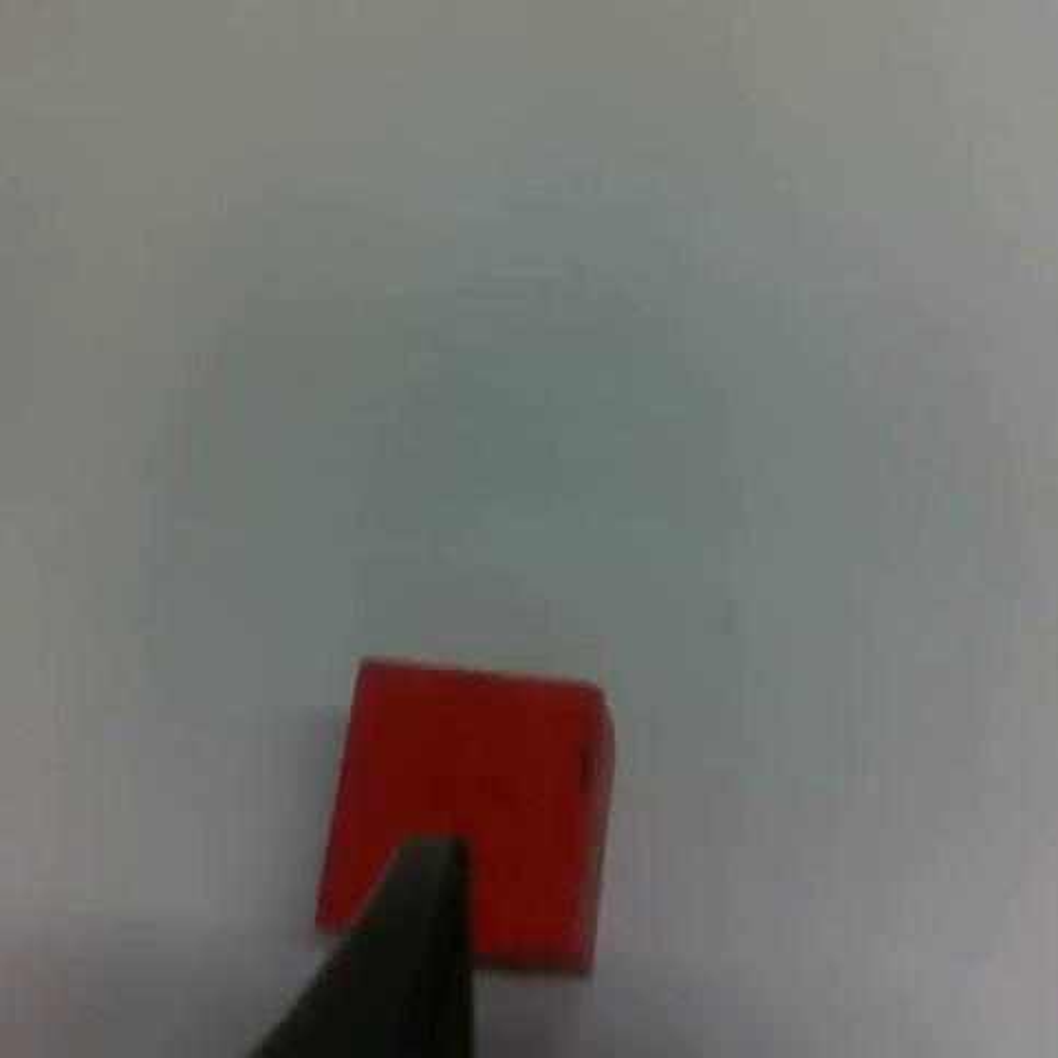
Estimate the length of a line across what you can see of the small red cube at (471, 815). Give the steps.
Actual span ≈ 4.8 cm
Endpoints: (336, 800), (603, 830)
Span in the image = sqrt((603 - 336)^2 + (830 - 800)^2) = 269 px
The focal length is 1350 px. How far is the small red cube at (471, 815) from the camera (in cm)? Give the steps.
Depth = focal length * actual span / span in the image = 1350 * 4.8 / 269 = 24.1 cm
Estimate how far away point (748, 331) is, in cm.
31.9
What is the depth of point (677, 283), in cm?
32.7
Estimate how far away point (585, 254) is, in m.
0.333
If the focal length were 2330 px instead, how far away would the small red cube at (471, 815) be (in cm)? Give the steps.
Depth = focal length * actual span / span in the image = 2330 * 4.8 / 269 = 41.6 cm
